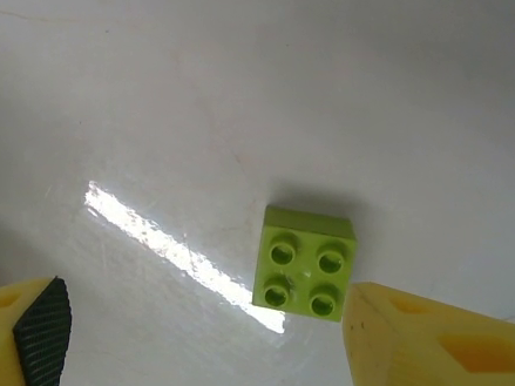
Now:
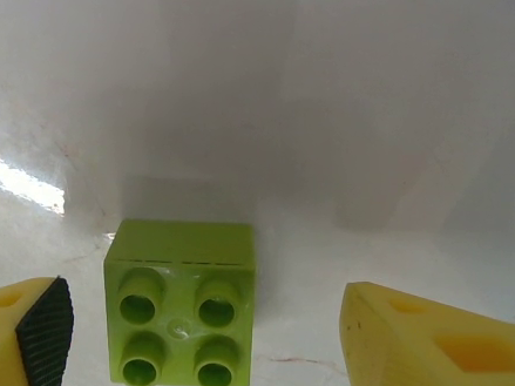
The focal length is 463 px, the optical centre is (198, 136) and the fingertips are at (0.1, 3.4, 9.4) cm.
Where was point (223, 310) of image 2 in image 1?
[334, 263]
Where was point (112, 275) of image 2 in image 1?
[267, 233]
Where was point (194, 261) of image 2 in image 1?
[319, 232]
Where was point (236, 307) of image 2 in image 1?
[342, 263]
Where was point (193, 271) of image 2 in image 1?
[318, 237]
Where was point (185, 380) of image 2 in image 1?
[303, 307]
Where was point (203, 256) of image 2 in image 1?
[324, 230]
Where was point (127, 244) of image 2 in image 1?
[274, 218]
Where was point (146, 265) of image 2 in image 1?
[289, 230]
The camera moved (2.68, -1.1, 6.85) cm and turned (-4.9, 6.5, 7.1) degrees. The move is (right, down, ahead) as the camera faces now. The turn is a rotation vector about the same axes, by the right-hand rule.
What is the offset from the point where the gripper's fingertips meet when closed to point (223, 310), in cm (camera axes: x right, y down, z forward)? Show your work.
Match in image 1: (334, 263)
Lens distortion: small
With the camera's turn undone = (334, 263) rotated by (4.9, -6.5, -7.1) degrees = (288, 205)
Parallax in y = 205 - 310 = -105 px
Pixels from centre = 205 - 136 = 69 px
Depth = (focal length * move down - pixels from centre * move ahead) / parallax = (463 * (-1.1) - 69 * 6.85) / (-105) = (-509.3 - 472.65) / (-105) = -981.95 / (-105) = 9.4 cm
Right of the camera = (x - centre x) * depth / focal length = (223 - 198) * 9.4 / 463 = 0.5 cm
Down from the camera = (y - centre y) * depth / focal length = (310 - 136) * 9.4 / 463 = 3.5 cm
From the fingertips = (right, down, depth) - fingertips = (0.5, 3.5, 9.4) - (0.1, 3.4, 9.4) = (0.4, 0.1, 0.0) cm
Between the fingers? yes
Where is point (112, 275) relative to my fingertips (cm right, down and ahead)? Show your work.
Match in image 1: (267, 233)
Lens distortion: small
With the camera's turn undone = (267, 233) rotated by (4.9, -6.5, -7.1) degrees = (222, 186)
Parallax in x = 222 - 112 = 110 px
Pixels from centre = 222 - 198 = 24 px
Depth = (focal length * move right - pixels from centre * move ahead) / parallax = (463 * 2.68 - 24 * 6.85) / 110 = (1240.84 - 164.4) / 110 = 1076.44 / 110 = 9.8 cm
Right of the camera = (x - centre x) * depth / focal length = (112 - 198) * 9.8 / 463 = -1.8 cm
Down from the camera = (y - centre y) * depth / focal length = (275 - 136) * 9.8 / 463 = 2.9 cm
From the fingertips = (right, down, depth) - fingertips = (-1.8, 2.9, 9.8) - (0.1, 3.4, 9.4) = (-1.9, -0.5, 0.4) cm
Between the fingers? maybe
